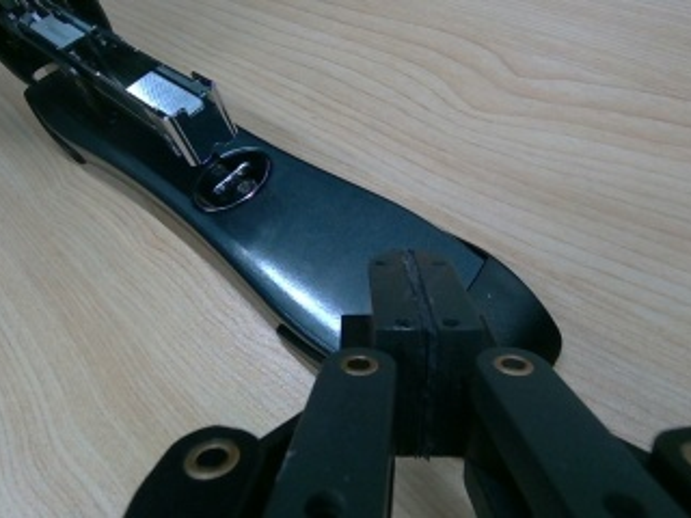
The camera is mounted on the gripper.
Between the surface at (299, 35) and the silver staple channel near (141, 91), the one lying at greater depth is the surface at (299, 35).
Between the surface at (422, 206) and the surface at (599, 318), the one lying at greater depth is the surface at (422, 206).
Between the surface at (627, 232) and the surface at (182, 242), the one lying at greater depth is the surface at (182, 242).
Between the surface at (39, 83) and the surface at (195, 210), the one lying at greater depth is the surface at (39, 83).
A straight line from the surface at (422, 206) to the metal anvil plate near (236, 180) would be 6.1 centimetres long.
The distance between the camera and the metal anvil plate near (236, 180) comes out to 15.3 centimetres.
Measured in 3D, the distance from the silver staple channel near (141, 91) to the surface at (39, 83) is 9.1 centimetres.
The direct distance between the surface at (627, 232) and the surface at (599, 318) works out to 3.1 centimetres.
